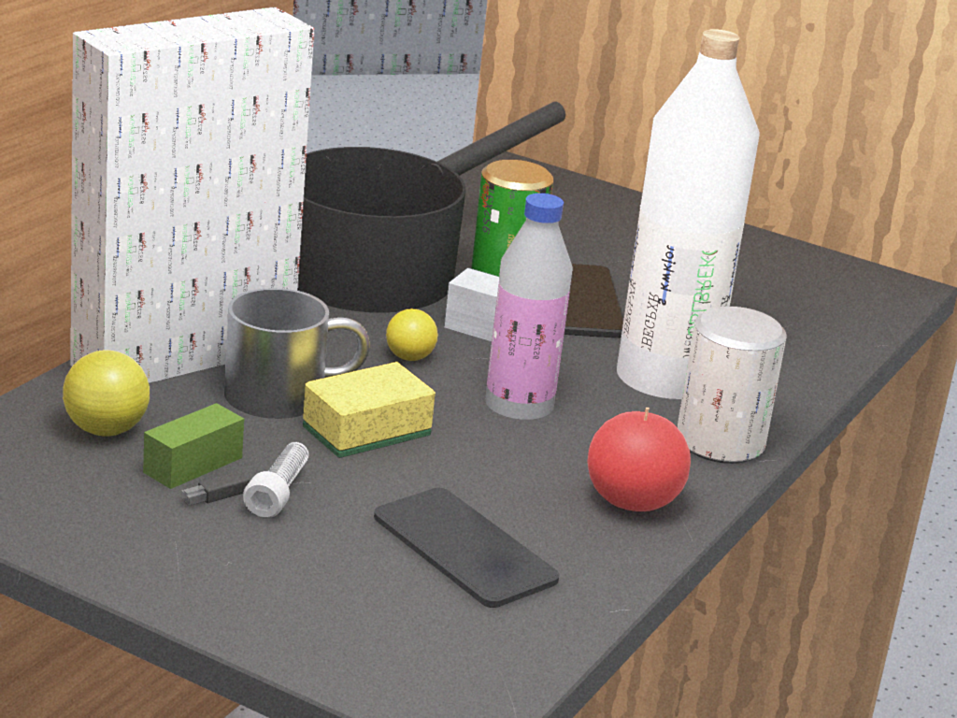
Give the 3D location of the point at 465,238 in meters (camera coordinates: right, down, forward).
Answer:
(-0.013, -0.119, 1.960)

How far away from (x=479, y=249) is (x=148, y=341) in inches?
13.87

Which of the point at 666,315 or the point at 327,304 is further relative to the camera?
the point at 327,304

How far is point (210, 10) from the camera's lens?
84.64 inches

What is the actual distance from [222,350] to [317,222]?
0.168 meters

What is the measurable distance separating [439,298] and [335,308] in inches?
3.97

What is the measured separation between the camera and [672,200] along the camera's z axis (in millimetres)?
1622

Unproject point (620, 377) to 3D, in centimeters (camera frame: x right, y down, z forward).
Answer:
(12.4, 1.6, 172.3)

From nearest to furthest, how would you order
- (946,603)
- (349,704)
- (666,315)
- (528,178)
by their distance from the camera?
(349,704), (666,315), (528,178), (946,603)

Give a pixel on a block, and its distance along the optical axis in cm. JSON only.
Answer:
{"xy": [192, 445], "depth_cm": 148.6}

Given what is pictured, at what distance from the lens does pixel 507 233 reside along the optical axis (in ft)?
5.887

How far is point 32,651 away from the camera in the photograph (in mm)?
2231

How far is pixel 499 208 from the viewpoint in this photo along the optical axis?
1787mm

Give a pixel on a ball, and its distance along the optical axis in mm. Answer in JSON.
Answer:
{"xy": [411, 335], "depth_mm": 1685}

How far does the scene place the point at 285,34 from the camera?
156.6 centimetres

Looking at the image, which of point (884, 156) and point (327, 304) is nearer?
point (327, 304)

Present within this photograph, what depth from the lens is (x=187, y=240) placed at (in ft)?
5.221

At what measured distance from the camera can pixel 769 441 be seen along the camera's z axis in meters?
1.647

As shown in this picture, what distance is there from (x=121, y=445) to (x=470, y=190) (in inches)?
25.62
